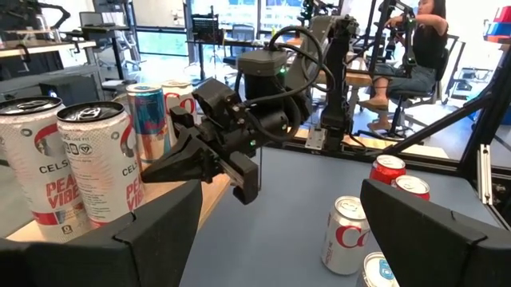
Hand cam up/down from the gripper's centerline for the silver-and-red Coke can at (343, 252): down
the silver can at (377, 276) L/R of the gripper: right
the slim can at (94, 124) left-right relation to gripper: left
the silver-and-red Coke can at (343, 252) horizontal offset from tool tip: right 12.5 centimeters
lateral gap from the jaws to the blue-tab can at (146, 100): left 17.8 centimeters
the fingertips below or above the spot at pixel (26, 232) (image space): above
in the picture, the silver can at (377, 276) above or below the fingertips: below
